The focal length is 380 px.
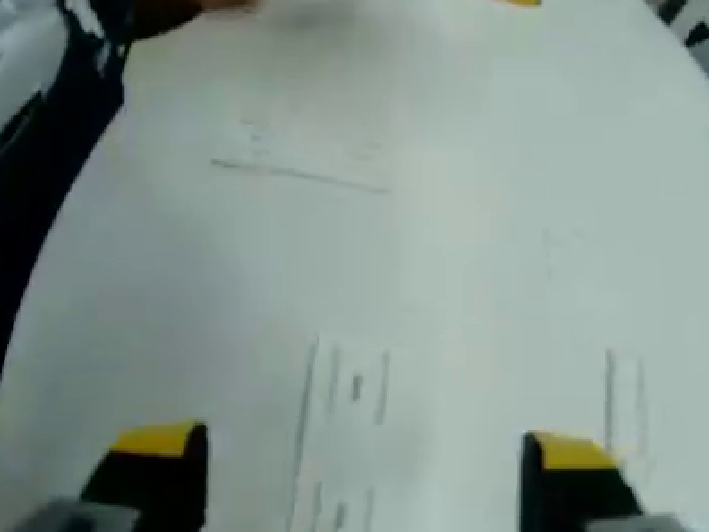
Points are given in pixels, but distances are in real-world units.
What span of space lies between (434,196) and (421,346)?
0.088 metres

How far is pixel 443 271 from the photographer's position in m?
0.193

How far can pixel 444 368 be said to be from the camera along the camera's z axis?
172 mm

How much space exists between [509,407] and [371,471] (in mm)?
77

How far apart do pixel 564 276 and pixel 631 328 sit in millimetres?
69

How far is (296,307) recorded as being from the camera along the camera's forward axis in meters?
0.170

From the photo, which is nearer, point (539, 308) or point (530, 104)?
point (539, 308)

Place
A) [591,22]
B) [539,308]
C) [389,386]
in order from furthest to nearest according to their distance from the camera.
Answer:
[591,22], [539,308], [389,386]

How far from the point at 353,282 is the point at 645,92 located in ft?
1.765

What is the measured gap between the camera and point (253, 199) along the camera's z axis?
0.617 ft

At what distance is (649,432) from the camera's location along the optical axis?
177 mm

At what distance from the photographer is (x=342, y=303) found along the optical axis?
0.175 meters

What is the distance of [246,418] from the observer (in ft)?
0.481

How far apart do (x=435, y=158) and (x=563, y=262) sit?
105mm

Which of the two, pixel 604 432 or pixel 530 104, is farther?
pixel 530 104

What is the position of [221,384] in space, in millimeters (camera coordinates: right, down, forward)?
(-58, 51, 150)

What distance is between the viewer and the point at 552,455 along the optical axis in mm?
85

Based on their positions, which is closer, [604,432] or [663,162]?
[604,432]

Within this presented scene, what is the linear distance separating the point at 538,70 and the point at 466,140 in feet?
0.555

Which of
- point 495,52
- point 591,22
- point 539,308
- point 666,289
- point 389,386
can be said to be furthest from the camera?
point 591,22

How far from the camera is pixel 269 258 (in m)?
0.177

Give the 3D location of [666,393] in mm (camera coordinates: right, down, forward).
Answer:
(227, 95, 192)

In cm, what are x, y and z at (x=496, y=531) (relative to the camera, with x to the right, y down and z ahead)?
(7.0, 13.2, 14.3)
